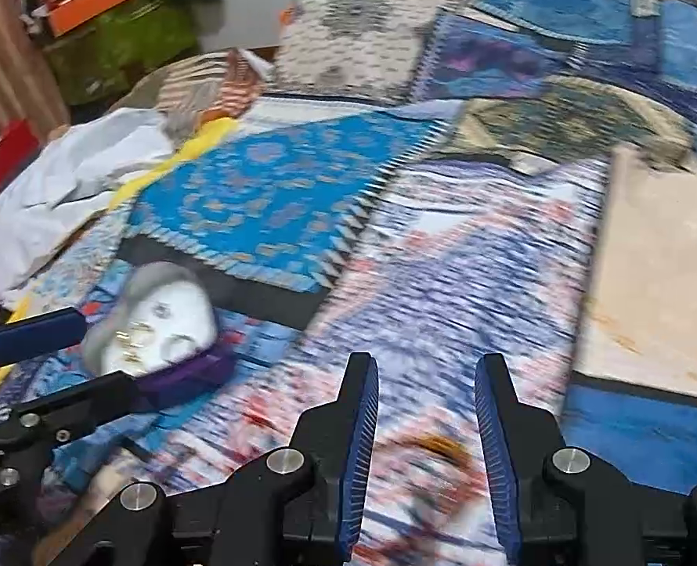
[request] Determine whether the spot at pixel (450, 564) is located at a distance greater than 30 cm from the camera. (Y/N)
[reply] N.
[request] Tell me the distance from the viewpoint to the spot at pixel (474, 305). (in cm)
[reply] That's 23 cm.
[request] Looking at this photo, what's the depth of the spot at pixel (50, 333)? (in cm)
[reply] Around 20 cm.
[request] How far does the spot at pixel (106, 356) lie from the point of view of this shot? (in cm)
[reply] It's about 29 cm away.
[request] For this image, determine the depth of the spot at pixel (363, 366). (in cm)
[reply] I'd estimate 11 cm.
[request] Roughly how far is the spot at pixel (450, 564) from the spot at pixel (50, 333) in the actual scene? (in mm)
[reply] Around 195 mm, point to point.
